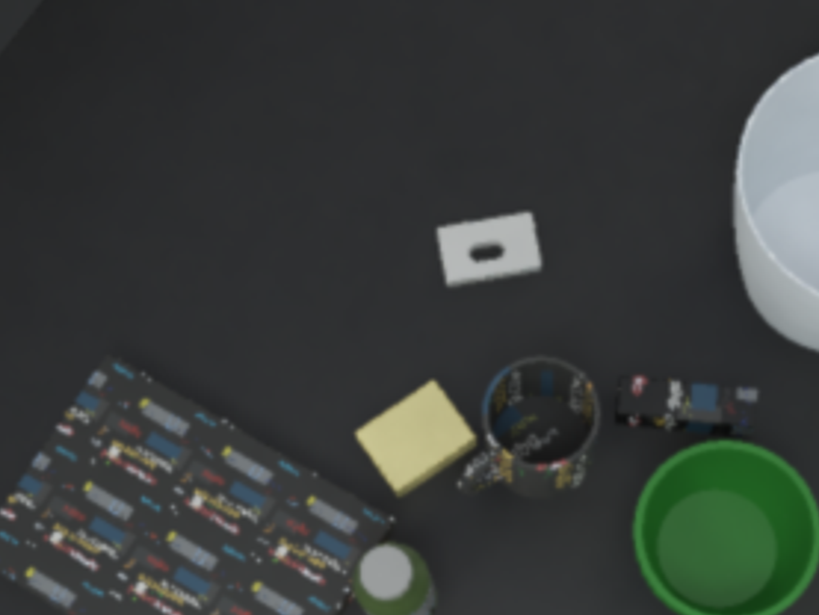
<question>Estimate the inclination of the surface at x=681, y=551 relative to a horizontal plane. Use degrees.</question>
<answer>0°</answer>
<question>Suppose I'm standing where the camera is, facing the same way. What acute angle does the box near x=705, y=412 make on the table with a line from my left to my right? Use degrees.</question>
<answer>8°</answer>
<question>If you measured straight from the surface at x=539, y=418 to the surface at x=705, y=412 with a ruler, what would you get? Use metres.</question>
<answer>0.111 m</answer>
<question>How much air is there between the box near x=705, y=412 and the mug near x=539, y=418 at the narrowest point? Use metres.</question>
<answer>0.017 m</answer>
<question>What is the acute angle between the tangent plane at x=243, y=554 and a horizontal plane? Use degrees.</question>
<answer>0°</answer>
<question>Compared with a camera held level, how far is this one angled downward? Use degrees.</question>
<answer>70°</answer>
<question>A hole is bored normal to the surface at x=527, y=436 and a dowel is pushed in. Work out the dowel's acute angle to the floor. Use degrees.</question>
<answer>90°</answer>
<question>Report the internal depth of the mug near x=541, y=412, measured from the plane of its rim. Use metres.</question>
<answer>0.078 m</answer>
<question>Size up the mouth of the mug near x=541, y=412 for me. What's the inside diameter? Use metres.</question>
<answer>0.067 m</answer>
